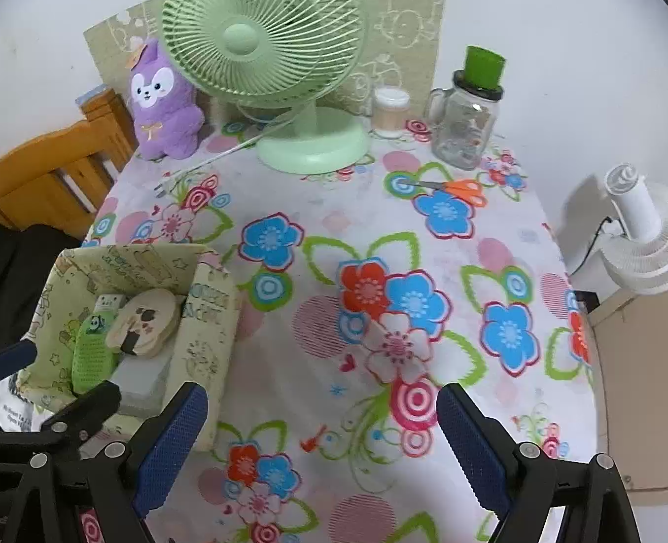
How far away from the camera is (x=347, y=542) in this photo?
0.181 meters

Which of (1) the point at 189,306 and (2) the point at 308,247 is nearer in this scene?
(1) the point at 189,306

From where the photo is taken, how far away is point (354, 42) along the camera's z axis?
0.739 ft

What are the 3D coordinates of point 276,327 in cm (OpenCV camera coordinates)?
(-5.5, 5.3, 28.6)

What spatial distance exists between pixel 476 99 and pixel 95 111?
24.53 inches

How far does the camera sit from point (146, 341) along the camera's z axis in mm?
213

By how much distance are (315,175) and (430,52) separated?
29.2 cm

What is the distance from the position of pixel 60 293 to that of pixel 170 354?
161mm

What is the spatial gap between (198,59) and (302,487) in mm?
414

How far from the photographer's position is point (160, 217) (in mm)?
371

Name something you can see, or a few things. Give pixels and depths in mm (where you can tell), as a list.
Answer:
- grey box [141, 379]: 189 mm
- green perforated case [92, 354]: 225 mm
- green fan [264, 39]
- purple plush [160, 108]: 364 mm
- fabric storage box [205, 330]: 210 mm
- flowered tablecloth [422, 240]: 343 mm

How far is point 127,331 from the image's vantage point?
0.735 ft

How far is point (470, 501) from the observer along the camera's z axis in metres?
0.195

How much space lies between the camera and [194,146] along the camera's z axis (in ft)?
1.443

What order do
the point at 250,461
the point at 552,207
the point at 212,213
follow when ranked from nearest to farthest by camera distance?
1. the point at 250,461
2. the point at 212,213
3. the point at 552,207

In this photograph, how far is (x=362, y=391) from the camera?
255 mm

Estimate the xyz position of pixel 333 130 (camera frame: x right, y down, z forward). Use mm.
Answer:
(0, -212, 423)

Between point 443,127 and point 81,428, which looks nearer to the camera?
point 81,428
